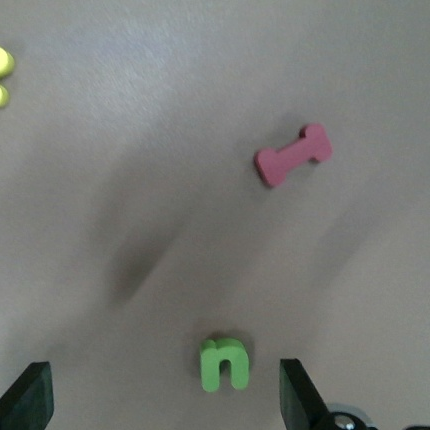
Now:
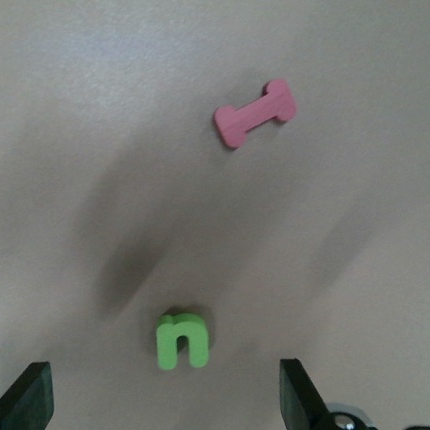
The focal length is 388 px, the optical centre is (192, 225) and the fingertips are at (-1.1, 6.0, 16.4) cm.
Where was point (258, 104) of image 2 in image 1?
[297, 147]
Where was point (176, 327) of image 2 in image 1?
[219, 352]
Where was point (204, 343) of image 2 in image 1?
[245, 367]
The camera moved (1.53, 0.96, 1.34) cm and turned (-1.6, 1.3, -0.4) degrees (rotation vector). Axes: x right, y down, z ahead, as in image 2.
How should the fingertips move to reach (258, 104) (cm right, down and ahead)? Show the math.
Match in image 1: (297, 147)
Lens distortion: small
Without the rotation = (297, 147) rotated by (1.6, -1.3, 0.4) degrees = (289, 137)
Disparity in y = 137 - 104 = 33 px
Pixels from centre = 137 - 225 = -88 px
Depth = (focal length * move down - pixels from centre * move ahead) / disparity = (388 * 0.96 - (-88) * 1.34) / 33 = (372.48 - (-117.92)) / 33 = 490.4 / 33 = 14.9 cm
Right of the camera = (x - centre x) * depth / focal length = (258 - 192) * 14.9 / 388 = 2.5 cm
Down from the camera = (y - centre y) * depth / focal length = (104 - 225) * 14.9 / 388 = -4.6 cm
Offset = (right, down, depth) - fingertips = (2.5, -4.6, 14.9) - (-1.1, 6.0, 16.4) = (3.6, -10.6, -1.5) cm
Is that point where the fingertips would close? no
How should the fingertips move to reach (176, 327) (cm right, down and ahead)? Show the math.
Match in image 1: (219, 352)
Lens distortion: small
Without the rotation = (219, 352) rotated by (1.6, -1.3, 0.4) degrees = (209, 340)
Disparity in x = 209 - 176 = 33 px
Pixels from centre = 209 - 192 = 17 px
Depth = (focal length * move right - pixels from centre * move ahead) / disparity = (388 * 1.53 - 17 * 1.34) / 33 = (593.64 - 22.78) / 33 = 570.86 / 33 = 17.3 cm
Right of the camera = (x - centre x) * depth / focal length = (176 - 192) * 17.3 / 388 = -0.7 cm
Down from the camera = (y - centre y) * depth / focal length = (327 - 225) * 17.3 / 388 = 4.5 cm
Offset = (right, down, depth) - fingertips = (-0.7, 4.5, 17.3) - (-1.1, 6.0, 16.4) = (0.4, -1.5, 0.9) cm
Is that point where the fingertips would close? maybe
